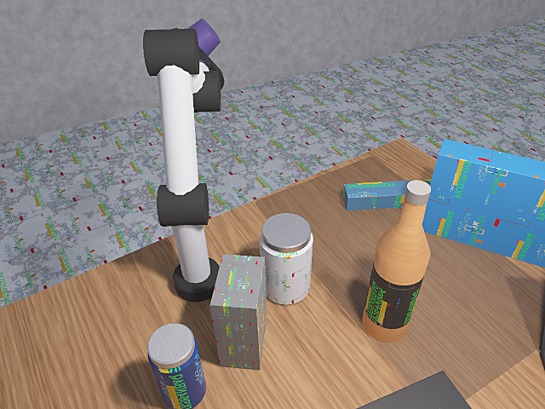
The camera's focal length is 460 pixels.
The jar at x=286, y=257 is how far from the camera? Use inches. Just the number.
=> 28.9
The box at x=240, y=311 is how far from the camera? Use inches. Just the number.
=> 24.8
The surface at x=311, y=23 is how far from the camera? Use inches. Just the number.
=> 128.6
The surface at x=52, y=8 is how far from the camera? Use inches. Just the number.
=> 99.5
The surface at x=174, y=267 is how far from the camera? Use inches. Just the number.
=> 35.1
The surface at x=305, y=233 is how far from the camera? Use inches. Just the number.
=> 29.4
Estimate the true distance between the jar at x=286, y=257 and the box at x=240, y=311. Use inches. Just the number.
=> 5.5
The surface at x=416, y=129 — depth? Use inches. Just the number.
=> 113.7
